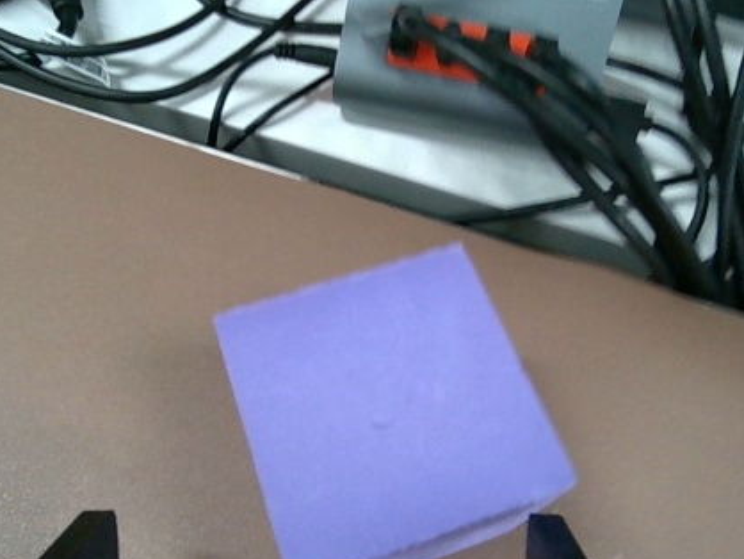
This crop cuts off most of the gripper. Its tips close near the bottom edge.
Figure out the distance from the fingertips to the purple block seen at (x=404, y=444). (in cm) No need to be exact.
4 cm
